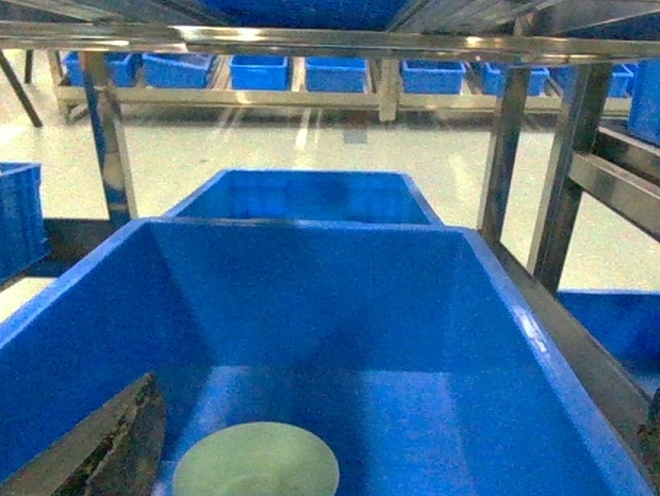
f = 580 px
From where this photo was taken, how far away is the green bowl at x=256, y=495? 46.0 centimetres
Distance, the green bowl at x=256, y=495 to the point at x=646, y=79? 94.8 centimetres
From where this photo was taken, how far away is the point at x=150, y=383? 9.8 centimetres
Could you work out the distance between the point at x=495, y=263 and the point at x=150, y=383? 45.6 centimetres
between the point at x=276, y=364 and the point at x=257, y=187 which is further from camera the point at x=257, y=187
